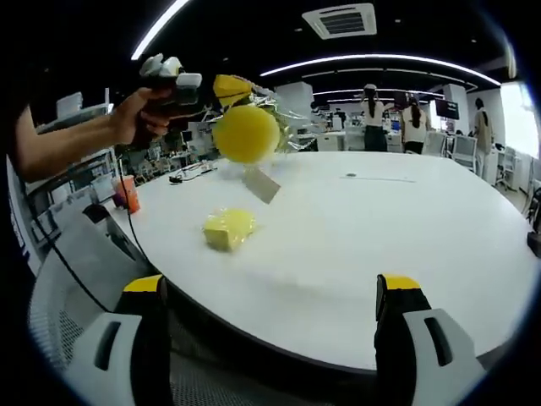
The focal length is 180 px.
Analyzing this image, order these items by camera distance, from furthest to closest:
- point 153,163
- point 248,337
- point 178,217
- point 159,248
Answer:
point 153,163 → point 178,217 → point 159,248 → point 248,337

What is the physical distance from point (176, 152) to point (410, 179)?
609.9 centimetres

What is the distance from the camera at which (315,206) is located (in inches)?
16.70

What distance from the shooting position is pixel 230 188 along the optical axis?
26.84 inches

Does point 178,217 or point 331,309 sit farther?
point 178,217

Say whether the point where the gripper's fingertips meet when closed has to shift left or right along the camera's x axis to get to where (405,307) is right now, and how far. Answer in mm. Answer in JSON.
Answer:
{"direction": "right", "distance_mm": 52}

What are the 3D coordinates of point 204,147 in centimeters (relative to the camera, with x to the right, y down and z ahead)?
(-215.0, -166.7, 527.7)

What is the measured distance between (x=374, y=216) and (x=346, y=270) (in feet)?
0.567

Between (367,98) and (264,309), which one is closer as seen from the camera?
(264,309)

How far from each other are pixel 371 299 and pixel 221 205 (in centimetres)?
46.3

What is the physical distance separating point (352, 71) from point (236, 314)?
5.801m

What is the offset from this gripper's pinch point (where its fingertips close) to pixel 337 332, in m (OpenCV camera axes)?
(0.058, 0.086, 0.012)

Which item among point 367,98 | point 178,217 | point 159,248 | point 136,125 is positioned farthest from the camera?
point 367,98

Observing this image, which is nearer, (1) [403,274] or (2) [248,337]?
(2) [248,337]

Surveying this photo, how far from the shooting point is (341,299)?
181 millimetres

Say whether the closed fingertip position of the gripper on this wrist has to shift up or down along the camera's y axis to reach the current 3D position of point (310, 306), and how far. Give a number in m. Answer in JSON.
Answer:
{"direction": "down", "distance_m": 0.073}

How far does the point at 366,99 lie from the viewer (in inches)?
80.34

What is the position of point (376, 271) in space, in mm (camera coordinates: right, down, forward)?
(147, 102, 203)

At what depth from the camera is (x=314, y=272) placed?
232mm

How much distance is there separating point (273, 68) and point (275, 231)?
4.588 metres

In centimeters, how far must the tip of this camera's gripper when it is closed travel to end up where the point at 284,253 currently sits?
16.1

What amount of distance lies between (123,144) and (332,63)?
522.1cm

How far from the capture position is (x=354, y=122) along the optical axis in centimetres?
518.1

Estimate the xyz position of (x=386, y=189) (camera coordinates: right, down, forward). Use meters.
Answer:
(0.333, -0.028, 0.439)

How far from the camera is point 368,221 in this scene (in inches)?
12.67

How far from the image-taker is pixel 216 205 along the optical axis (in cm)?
53.7

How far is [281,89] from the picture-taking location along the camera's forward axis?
16.800 ft
